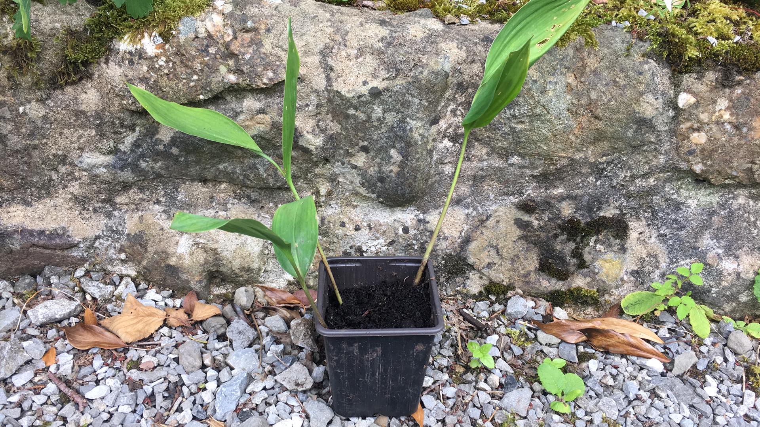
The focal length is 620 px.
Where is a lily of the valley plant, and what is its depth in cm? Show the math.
Position in the image: (289, 215)
Edge pixels: (132, 85), (323, 322)
Size in pixels = √((323 - 132)² + (322 - 85)²) = 304 px
Physical size ≈ 19.6 cm
Depth = focal length · physical size / size in pixels = 620 · 19.6 / 304 = 40.0 cm
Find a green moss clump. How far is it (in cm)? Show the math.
Position in the image: (574, 297)
Edge pixels: (546, 297), (598, 297)
Size in pixels = 598 - 546 = 52 px
Physical size ≈ 5.0 cm
Depth = focal length · physical size / size in pixels = 620 · 5.0 / 52 = 59.6 cm
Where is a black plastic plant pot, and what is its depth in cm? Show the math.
Position in the image: (377, 351)
Edge pixels: (374, 257), (379, 413)
Size in pixels = √((379 - 374)² + (413 - 257)²) = 156 px
Physical size ≈ 12.0 cm
Depth = focal length · physical size / size in pixels = 620 · 12.0 / 156 = 47.7 cm
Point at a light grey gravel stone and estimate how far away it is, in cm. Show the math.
Position in the image: (53, 311)
Edge pixels: (27, 316), (80, 305)
Size in pixels = √((80 - 27)² + (316 - 305)²) = 54 px
Physical size ≈ 4.8 cm
Depth = focal length · physical size / size in pixels = 620 · 4.8 / 54 = 55.1 cm
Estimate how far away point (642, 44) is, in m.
0.525
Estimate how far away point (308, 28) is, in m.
0.510
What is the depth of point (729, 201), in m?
0.574
